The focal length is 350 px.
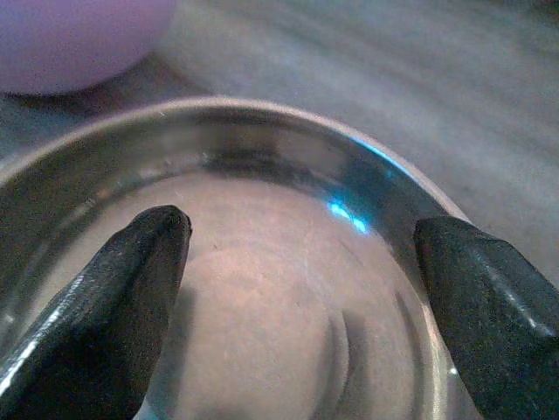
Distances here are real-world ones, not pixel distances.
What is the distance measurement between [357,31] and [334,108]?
0.303ft

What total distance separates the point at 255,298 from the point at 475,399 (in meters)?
0.072

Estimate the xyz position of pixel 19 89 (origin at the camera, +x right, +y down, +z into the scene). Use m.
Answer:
(-0.121, -0.054, 0.165)

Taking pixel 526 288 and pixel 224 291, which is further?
pixel 224 291

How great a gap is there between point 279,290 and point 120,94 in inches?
4.94

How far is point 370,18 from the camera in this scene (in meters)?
0.261

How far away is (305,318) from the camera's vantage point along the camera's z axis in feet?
0.393

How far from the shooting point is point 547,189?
7.03 inches

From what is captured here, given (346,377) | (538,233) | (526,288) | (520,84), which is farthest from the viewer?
(520,84)

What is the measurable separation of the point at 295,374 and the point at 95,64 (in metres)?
0.176

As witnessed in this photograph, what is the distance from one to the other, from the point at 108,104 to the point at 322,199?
0.369 feet

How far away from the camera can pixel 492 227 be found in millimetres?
157

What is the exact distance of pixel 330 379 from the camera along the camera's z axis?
0.361 feet

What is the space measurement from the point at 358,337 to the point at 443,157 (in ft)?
0.359

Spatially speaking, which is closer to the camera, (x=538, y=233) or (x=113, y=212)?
(x=113, y=212)

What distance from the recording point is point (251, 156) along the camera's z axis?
149mm

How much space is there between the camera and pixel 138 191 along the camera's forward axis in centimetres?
14.0

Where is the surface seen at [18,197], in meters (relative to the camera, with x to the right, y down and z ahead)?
(-0.088, -0.003, 0.119)

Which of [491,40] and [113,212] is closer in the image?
[113,212]

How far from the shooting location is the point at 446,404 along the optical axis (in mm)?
106

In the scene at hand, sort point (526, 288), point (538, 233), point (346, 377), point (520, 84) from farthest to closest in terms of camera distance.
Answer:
point (520, 84) > point (538, 233) > point (346, 377) > point (526, 288)

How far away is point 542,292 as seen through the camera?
0.061 meters

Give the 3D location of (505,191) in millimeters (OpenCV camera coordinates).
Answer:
(112, -7, 173)
